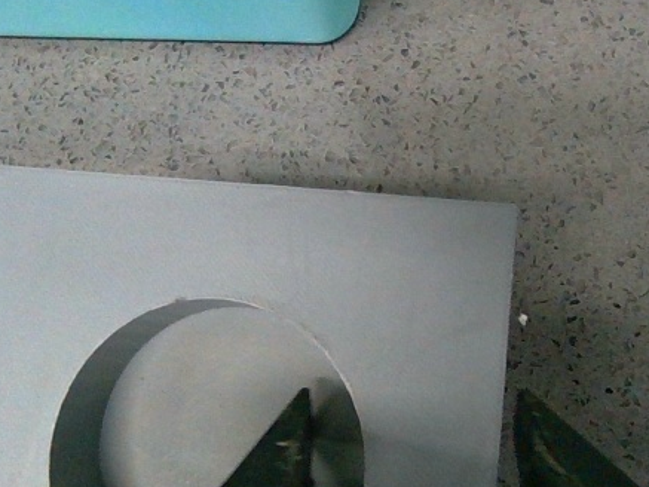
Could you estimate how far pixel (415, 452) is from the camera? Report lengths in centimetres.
8.7 centimetres
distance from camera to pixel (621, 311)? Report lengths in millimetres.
160 millimetres
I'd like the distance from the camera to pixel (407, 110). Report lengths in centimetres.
18.0 centimetres
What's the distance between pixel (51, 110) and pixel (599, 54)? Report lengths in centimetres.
17.2 centimetres
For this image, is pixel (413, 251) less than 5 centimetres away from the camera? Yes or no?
No
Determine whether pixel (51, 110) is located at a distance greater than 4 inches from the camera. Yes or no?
Yes
